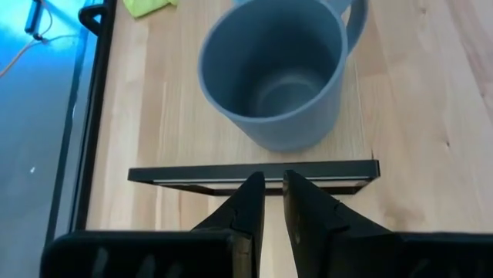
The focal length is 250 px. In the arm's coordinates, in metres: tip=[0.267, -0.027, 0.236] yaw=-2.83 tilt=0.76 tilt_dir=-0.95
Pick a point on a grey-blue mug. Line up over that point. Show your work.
Grey-blue mug: pixel (274, 73)
Where the gripper would land: (310, 219)
Gap right in the image ≈ -0.010 m
Gap up in the image ≈ 0.116 m
Image right, in the arm's axes = (cos(yaw), sin(yaw)) = (cos(-2.83), sin(-2.83)) = (-0.952, -0.307)
Image up, in the arm's axes = (-sin(yaw), cos(yaw)) = (0.307, -0.952)
Move = gap right × image right + gap up × image up = -0.010 × (-0.952, -0.307) + 0.116 × (0.307, -0.952) = (0.045, -0.107) m
Goal = tip + move = (0.267, -0.027) + (0.045, -0.107) = (0.312, -0.134) m
Length of the move = √(0.045² + (-0.107)²) = 0.116 m
Already lined up (within 0.02 m)? 0.116 ≥ 0.02, so no
